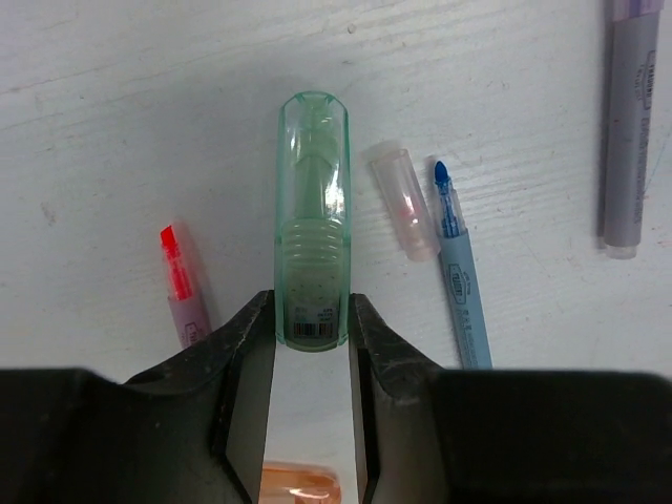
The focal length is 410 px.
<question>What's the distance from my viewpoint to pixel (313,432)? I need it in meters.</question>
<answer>0.188 m</answer>
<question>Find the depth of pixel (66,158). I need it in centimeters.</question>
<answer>13.9 cm</answer>
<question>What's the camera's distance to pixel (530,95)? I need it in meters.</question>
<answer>0.137 m</answer>
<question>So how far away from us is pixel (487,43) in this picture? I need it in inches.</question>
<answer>5.1 in</answer>
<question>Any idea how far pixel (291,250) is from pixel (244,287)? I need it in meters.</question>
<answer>0.034 m</answer>
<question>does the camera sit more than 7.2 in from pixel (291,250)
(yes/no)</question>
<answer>no</answer>
